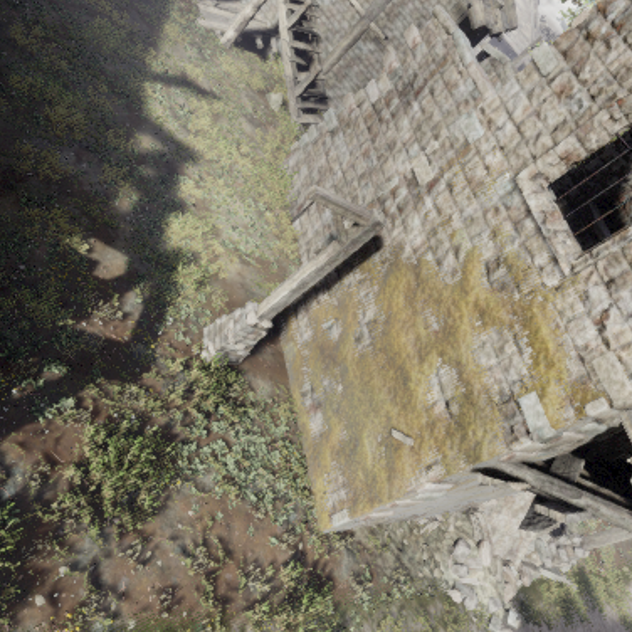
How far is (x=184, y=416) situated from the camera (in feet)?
36.8

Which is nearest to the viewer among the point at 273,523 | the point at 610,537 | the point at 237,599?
the point at 237,599

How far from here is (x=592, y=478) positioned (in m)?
9.61

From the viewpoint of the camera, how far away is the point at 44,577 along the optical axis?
8.57 meters

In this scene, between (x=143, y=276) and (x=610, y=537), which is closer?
(x=143, y=276)

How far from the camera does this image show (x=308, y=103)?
66.6ft

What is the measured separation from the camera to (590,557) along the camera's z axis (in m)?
16.0

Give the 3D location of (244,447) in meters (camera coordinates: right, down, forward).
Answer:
(-1.40, 2.63, 11.34)

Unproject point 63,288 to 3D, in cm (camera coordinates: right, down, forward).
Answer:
(-495, -60, 1109)

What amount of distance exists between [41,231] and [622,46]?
37.2 feet

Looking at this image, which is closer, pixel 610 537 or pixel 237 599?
pixel 237 599

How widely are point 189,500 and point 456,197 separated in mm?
7448

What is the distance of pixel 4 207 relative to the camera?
1119 centimetres

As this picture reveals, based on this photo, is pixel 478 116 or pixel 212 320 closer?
pixel 478 116

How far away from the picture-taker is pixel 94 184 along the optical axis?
12946 mm

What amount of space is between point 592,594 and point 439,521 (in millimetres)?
5960

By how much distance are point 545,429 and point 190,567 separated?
628cm

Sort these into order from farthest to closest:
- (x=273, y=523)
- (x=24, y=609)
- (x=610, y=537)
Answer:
1. (x=610, y=537)
2. (x=273, y=523)
3. (x=24, y=609)

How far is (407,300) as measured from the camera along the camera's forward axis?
34.3ft

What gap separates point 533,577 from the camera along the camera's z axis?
14138 mm

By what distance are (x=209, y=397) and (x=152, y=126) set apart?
8560mm

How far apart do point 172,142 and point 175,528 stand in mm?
10435

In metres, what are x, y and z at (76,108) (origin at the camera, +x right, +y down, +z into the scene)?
(-5.95, -5.26, 13.67)
